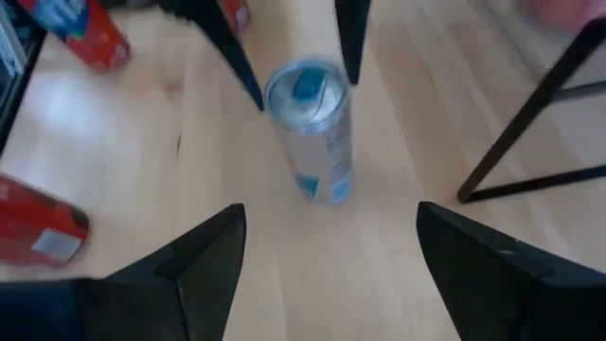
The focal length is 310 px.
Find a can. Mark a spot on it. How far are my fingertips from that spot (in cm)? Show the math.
Where the fingertips would meet: at (332, 222), depth ≈ 10.9 cm
Can: at (308, 99), depth ≈ 17.7 cm
Forward = object depth - fingertip depth = 17.7 - 10.9 = 6.8 cm
Right of the fingertips ≈ -0.7 cm
Down from the fingertips ≈ -5.9 cm
Straight-line distance = √(forward² + right² + down²) = √(6.8² + (-0.7)² + (-5.9)²) = 9.0 cm
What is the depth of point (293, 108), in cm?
17.8
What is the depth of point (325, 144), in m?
0.19
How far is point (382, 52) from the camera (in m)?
0.37
